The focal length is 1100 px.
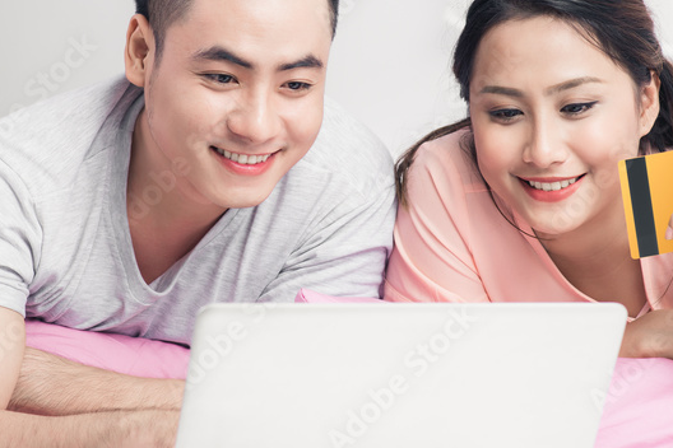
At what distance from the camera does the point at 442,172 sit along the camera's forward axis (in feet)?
4.57

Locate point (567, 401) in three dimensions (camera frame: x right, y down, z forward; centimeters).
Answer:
(18, 14, 86)

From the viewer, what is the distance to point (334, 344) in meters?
0.80

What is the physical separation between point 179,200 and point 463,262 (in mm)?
354

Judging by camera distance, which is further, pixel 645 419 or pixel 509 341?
pixel 645 419

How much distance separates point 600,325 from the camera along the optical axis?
0.83 meters

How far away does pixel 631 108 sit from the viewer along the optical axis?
128 cm

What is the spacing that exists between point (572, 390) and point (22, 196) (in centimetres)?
64

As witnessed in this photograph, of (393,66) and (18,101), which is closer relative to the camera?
(393,66)

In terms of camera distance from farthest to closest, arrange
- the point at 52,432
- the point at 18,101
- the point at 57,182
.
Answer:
the point at 18,101 > the point at 57,182 > the point at 52,432

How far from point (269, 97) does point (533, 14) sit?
346 millimetres

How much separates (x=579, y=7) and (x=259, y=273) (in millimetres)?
491

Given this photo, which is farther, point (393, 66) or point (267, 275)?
point (393, 66)

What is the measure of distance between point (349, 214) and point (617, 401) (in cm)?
38

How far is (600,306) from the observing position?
825 millimetres

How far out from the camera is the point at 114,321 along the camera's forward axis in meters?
1.35

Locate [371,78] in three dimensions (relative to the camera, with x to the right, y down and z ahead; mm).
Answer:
(72, -302, 2255)

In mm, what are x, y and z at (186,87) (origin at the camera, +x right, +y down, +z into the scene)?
(-157, -143, 1137)

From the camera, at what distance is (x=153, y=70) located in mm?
1185

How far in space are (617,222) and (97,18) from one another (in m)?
1.68

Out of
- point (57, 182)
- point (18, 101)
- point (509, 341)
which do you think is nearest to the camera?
point (509, 341)

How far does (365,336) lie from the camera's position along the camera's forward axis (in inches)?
31.6

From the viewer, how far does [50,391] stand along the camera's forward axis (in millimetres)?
1155
